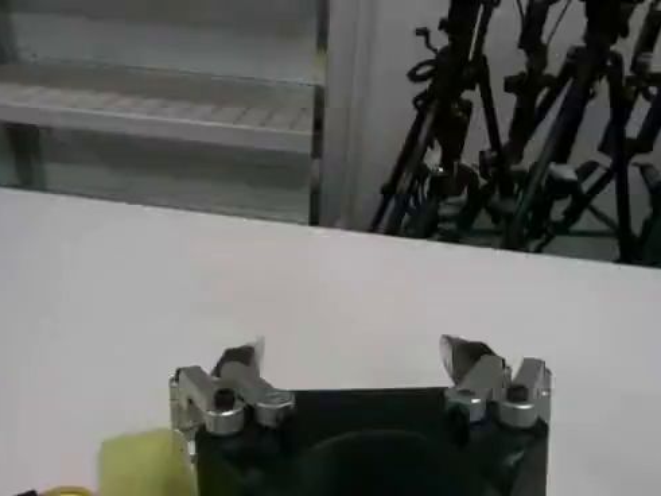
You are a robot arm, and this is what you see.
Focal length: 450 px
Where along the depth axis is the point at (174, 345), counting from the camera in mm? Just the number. 282
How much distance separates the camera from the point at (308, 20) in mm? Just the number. 1089
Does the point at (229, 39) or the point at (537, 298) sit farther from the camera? point at (229, 39)
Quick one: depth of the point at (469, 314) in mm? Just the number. 324
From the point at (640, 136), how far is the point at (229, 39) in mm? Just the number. 1035
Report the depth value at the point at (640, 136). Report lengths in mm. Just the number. 1037
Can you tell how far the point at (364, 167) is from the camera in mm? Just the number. 1364
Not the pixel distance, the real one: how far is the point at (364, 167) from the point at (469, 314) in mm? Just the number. 1081
